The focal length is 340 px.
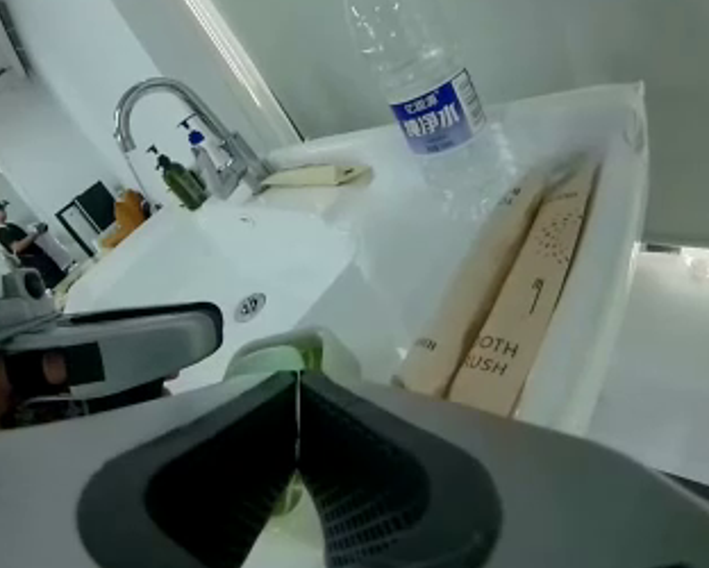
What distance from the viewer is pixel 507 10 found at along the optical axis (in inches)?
13.10

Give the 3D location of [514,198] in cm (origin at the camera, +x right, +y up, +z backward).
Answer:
(11.2, 5.5, -22.7)

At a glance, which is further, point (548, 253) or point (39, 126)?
point (39, 126)

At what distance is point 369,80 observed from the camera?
0.558 m

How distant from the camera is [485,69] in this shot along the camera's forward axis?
1.378 ft

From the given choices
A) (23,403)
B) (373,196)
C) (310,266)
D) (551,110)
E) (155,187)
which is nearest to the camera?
(23,403)

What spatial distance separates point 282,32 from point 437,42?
0.552 m

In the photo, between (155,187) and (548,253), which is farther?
(155,187)

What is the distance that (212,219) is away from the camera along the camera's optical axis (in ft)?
2.145

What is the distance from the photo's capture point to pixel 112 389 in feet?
0.461

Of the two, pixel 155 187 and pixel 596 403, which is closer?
pixel 596 403

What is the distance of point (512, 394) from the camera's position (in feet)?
0.481

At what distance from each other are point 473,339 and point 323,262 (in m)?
0.268

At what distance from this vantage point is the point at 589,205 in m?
0.189

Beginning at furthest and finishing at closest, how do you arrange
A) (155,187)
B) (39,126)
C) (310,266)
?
(39,126), (155,187), (310,266)

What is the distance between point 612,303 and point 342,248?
0.847 feet

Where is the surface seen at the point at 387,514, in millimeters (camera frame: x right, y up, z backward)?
(9, -55, -78)

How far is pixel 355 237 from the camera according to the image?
1.109ft

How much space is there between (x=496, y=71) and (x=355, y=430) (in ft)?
1.657

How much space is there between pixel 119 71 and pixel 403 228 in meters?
1.009

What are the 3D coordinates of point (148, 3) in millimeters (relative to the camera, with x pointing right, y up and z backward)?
(-452, 621, -518)

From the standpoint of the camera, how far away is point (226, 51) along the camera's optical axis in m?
0.674

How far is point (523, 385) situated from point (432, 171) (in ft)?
0.537
